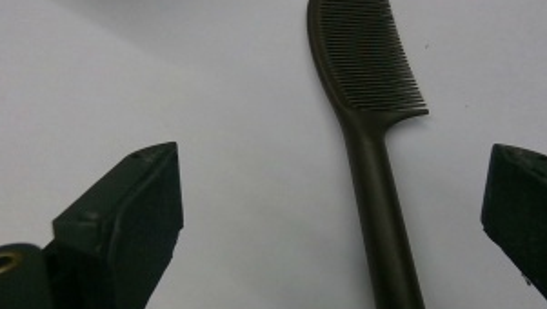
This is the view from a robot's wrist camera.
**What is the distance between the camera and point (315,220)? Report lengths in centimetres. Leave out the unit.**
18.3

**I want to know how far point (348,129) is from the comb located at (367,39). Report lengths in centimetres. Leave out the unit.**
6.1

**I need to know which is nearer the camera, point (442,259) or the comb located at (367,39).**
point (442,259)

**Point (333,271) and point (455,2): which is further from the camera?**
point (455,2)

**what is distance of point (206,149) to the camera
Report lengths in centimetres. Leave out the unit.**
20.2

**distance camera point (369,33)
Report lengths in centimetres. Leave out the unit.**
21.7

